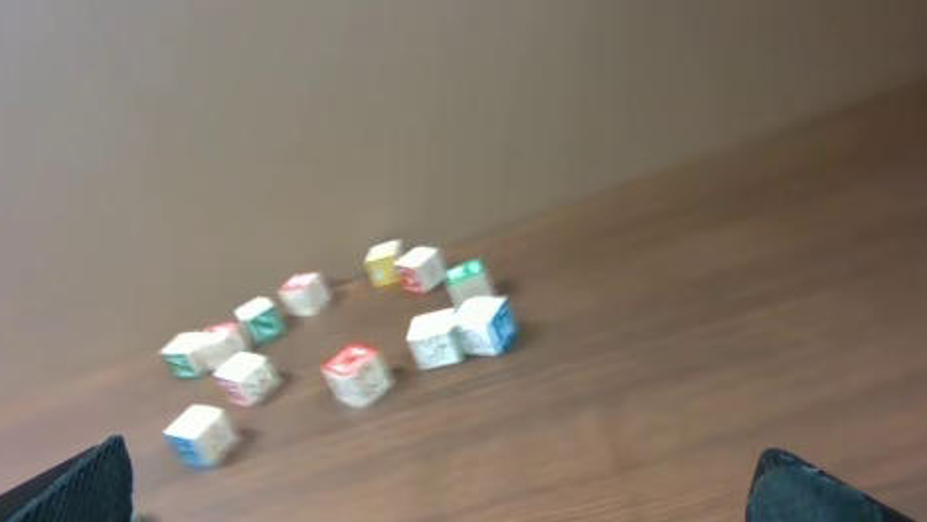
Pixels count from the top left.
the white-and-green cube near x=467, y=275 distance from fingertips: 40.8 cm
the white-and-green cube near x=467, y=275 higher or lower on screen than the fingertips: higher
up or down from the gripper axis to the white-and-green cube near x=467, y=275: down
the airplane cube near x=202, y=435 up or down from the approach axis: down
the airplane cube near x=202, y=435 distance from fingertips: 39.7 cm
